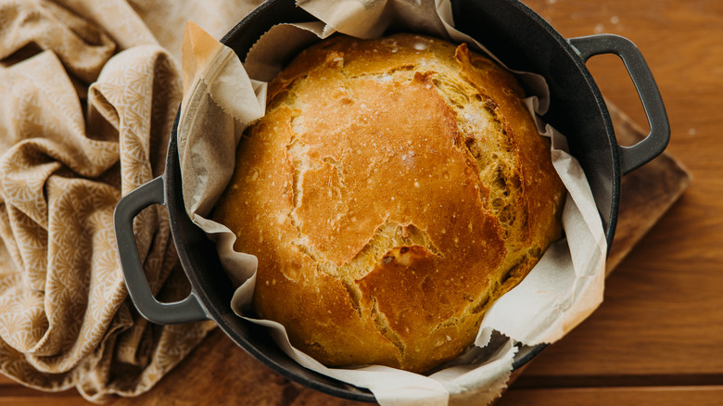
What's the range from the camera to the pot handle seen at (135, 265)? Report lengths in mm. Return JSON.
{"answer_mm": 461}
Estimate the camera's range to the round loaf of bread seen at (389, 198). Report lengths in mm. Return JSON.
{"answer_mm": 456}
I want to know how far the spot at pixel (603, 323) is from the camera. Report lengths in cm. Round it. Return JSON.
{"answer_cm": 59}
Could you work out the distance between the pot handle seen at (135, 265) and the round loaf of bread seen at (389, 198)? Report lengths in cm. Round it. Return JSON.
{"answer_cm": 15}
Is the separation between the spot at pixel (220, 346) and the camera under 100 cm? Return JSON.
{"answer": true}
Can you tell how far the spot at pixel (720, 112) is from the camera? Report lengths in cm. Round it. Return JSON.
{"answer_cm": 61}
